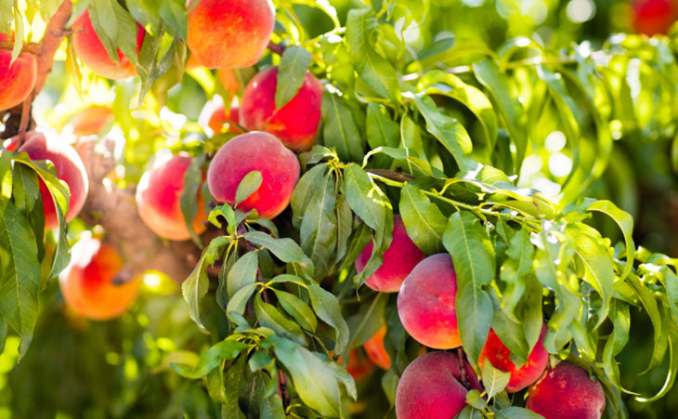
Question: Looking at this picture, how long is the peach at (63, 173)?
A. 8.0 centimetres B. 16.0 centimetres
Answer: A.

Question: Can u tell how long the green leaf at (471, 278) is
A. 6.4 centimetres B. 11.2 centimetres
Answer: B.

